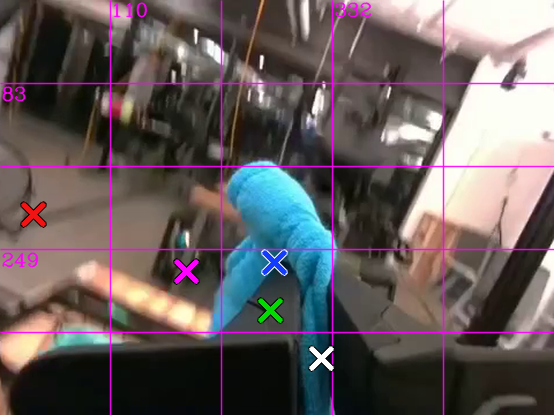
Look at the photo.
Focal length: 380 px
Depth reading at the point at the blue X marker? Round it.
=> The z-distance from the camera to the point at the blue X marker is 10 centimetres.
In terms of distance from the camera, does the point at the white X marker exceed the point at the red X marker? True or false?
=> false
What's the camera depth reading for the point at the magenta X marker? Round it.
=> The picture puts the point at the magenta X marker at a depth of 217 centimetres.
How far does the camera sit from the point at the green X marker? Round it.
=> Seen from the camera, the point at the green X marker lies at a depth of 7 centimetres.
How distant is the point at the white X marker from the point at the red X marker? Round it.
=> The distance separating the point at the red X marker and the point at the white X marker is roughly 351 centimetres.
